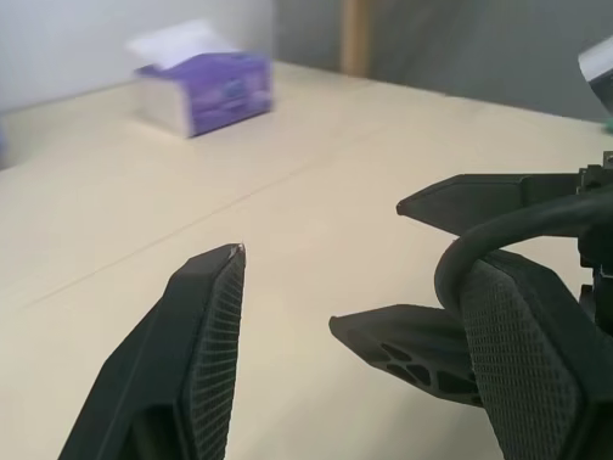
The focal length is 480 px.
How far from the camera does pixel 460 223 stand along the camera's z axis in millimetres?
159

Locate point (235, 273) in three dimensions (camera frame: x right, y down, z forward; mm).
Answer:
(-14, 8, 92)

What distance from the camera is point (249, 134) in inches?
19.20

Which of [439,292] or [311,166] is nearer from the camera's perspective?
[439,292]

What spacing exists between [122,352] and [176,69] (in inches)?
17.16

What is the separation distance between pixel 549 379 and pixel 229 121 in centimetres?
47.2

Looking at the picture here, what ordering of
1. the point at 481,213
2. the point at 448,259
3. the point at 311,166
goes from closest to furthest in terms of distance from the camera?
the point at 448,259 < the point at 481,213 < the point at 311,166

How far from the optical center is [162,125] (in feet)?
1.650

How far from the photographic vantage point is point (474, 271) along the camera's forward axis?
0.094m

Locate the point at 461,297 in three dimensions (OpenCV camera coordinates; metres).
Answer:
(0.032, 0.014, 0.100)

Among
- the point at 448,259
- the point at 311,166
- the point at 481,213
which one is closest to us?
the point at 448,259

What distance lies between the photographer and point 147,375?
0.209 feet

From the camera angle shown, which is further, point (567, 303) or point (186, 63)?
point (186, 63)

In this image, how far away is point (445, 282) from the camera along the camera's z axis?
10.0cm

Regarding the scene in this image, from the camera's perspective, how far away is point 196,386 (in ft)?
0.213

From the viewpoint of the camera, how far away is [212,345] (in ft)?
0.239

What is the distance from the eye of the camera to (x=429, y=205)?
6.35 inches

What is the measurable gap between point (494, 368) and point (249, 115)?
0.471m

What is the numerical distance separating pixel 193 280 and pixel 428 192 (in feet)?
0.341

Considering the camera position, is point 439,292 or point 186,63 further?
point 186,63

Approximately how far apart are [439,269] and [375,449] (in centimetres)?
10.3

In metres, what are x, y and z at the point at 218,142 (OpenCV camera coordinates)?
(-0.087, -0.086, 0.471)

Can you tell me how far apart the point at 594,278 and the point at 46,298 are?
0.269m
